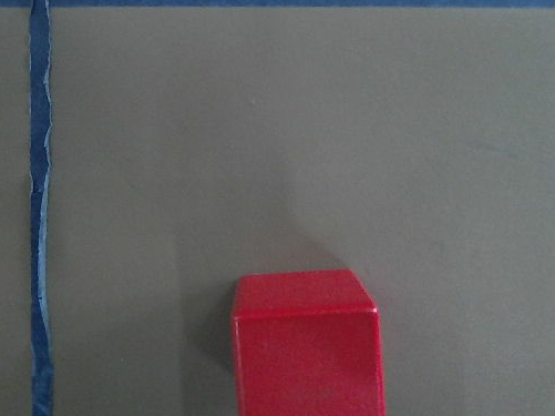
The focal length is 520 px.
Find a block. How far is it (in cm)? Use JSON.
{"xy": [308, 342], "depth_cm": 16.9}
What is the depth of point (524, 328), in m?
0.221
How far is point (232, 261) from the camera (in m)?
0.221
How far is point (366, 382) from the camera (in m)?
0.170
